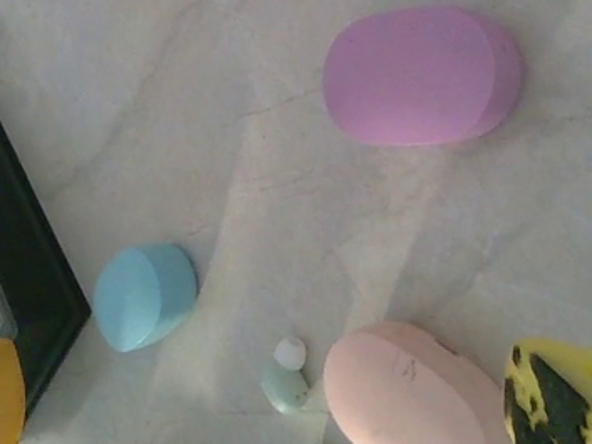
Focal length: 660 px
(1) If you stood in front of the camera facing into its lens, which hand would be on the side of the pink case at pixel (418, 407): right or left?
Solution: Left
(2) Right or left: which direction should I push the pink case at pixel (418, 407) to widen its gap from the photo's centre line?
Solution: Right
